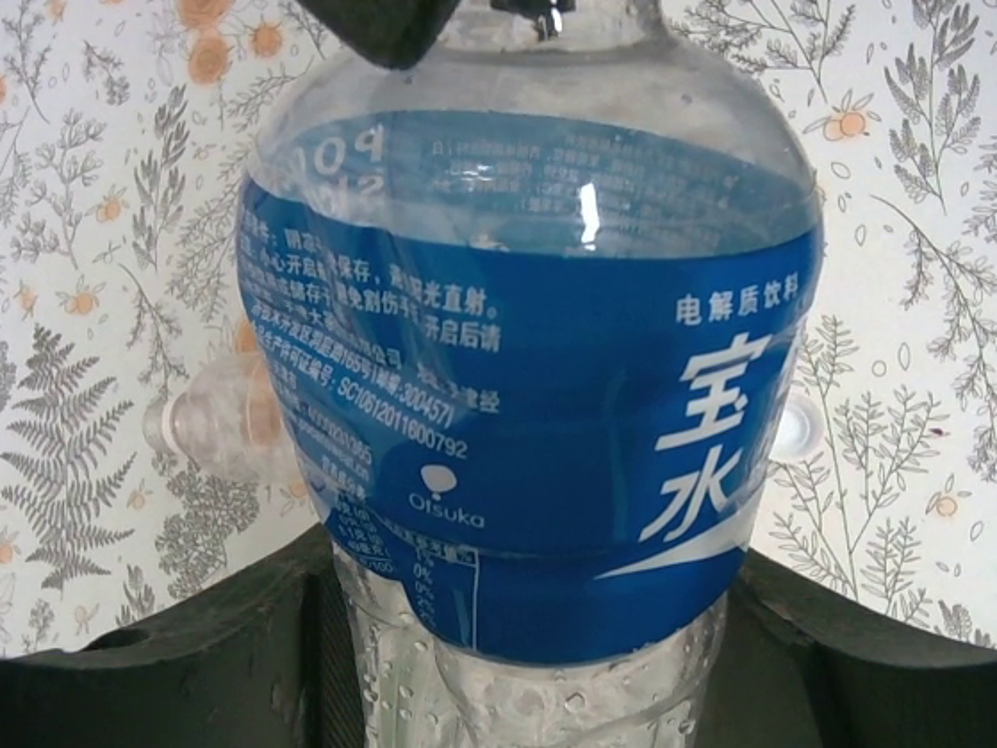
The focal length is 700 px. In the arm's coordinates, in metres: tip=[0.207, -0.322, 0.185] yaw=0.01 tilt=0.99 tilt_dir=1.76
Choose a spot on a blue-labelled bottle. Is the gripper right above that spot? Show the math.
Blue-labelled bottle: pixel (528, 250)
Where the gripper would land: (634, 499)
Offset right in the image ≈ 0.027 m (as if seen from straight overhead; perspective puts the point's pixel left of the landing spot)
Offset up in the image ≈ 0.023 m
Image right, in the arm's axes = (cos(yaw), sin(yaw)) = (cos(0.01), sin(0.01)) = (1.000, 0.010)
Image up, in the arm's axes = (-sin(yaw), cos(yaw)) = (-0.010, 1.000)
Move = offset right · image right + offset up · image up = 0.027 · (1.000, 0.010) + 0.023 · (-0.010, 1.000) = (0.027, 0.023) m
Goal = tip + move = (0.207, -0.322) + (0.027, 0.023) = (0.234, -0.299) m
Length of the move = √(0.027² + 0.023²) = 0.035 m
Lined up (within 0.02 m)? 0.035 ≥ 0.02, so no
